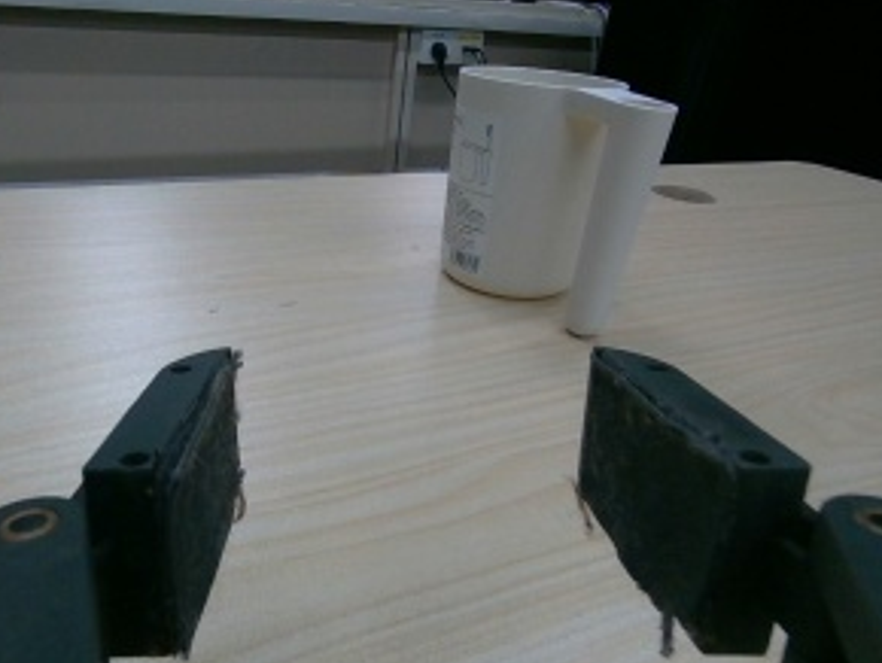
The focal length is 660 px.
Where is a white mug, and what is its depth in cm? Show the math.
Position in the image: (558, 135)
Edge pixels: (452, 159), (637, 221)
Apparent size = sqrt((637 - 452)**2 + (221 - 159)**2) = 195 px
Actual size ~ 8.7 cm
Distance = focal length * actual size / apparent size = 660 * 8.7 / 195 = 29.4 cm
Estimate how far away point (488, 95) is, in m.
0.280
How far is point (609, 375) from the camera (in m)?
0.096
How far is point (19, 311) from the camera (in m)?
0.280
